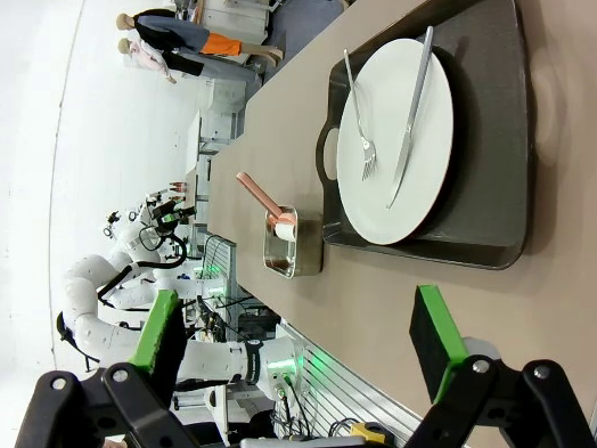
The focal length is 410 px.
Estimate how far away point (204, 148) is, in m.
5.379
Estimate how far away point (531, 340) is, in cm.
30.6
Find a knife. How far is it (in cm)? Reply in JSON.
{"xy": [402, 161], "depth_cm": 48.3}
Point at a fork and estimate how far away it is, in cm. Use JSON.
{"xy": [369, 149], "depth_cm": 55.7}
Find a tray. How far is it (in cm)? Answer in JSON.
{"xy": [476, 224], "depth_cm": 38.4}
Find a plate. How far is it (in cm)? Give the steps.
Location: (387, 78)
Opposite edges: (374, 243), (415, 40)
Apparent span = √((415 - 374)² + (243 - 40)²) = 207 px
Real span ≈ 25.7 cm
Depth = focal length · real span / apparent span = 410 · 25.7 / 207 = 50.9 cm
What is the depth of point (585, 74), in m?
0.272
